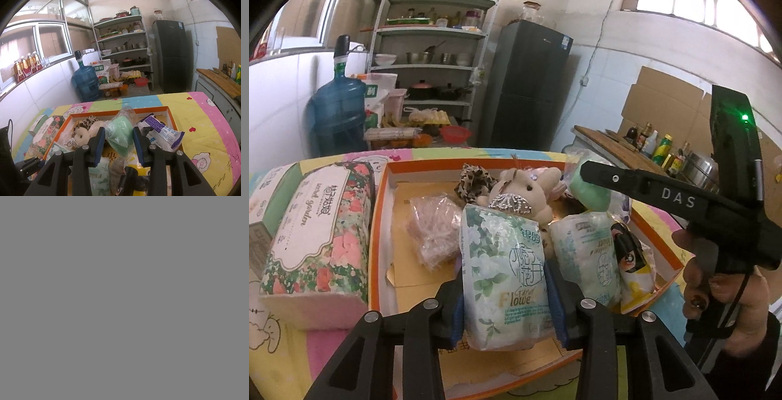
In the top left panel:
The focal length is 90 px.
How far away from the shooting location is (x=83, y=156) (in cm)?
6.4

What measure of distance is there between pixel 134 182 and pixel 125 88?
33.90 inches

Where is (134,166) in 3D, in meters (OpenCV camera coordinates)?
(0.020, 0.081, 0.103)

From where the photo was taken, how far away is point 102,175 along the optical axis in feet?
0.31

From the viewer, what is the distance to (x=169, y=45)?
1.18 meters

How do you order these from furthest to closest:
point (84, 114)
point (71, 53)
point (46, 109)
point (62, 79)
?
1. point (71, 53)
2. point (62, 79)
3. point (46, 109)
4. point (84, 114)

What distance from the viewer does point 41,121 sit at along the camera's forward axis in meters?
0.23

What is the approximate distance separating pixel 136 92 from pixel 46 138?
879 mm

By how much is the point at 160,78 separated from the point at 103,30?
1687 millimetres

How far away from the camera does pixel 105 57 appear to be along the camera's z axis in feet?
5.83

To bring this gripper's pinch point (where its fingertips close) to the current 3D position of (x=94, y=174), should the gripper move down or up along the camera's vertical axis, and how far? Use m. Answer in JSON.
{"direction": "down", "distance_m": 0.055}

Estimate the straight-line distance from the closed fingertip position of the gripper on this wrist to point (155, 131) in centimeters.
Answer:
7.0

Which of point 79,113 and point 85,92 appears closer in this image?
point 79,113

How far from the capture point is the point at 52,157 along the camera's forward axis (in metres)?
0.06

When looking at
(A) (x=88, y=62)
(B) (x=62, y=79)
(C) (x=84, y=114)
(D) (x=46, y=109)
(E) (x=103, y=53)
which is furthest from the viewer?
(E) (x=103, y=53)

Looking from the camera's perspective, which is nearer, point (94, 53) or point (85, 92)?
point (85, 92)

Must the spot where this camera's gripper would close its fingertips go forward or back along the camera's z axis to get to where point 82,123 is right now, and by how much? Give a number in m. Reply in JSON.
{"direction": "forward", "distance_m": 0.065}

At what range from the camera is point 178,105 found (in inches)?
9.59

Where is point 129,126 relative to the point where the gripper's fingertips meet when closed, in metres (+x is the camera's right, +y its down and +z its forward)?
(0.012, -0.009, -0.012)

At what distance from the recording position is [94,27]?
132.7cm

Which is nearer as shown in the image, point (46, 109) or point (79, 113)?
point (79, 113)

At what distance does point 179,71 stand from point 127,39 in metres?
1.25

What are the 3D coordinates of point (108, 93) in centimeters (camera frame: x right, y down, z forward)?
(-11.6, -12.7, 98.3)

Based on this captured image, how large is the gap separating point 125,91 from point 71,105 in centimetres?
60.4

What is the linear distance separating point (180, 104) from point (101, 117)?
246 mm

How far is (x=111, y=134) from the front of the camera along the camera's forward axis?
0.11 metres

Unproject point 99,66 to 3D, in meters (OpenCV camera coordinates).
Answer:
(-0.271, -0.538, 1.184)
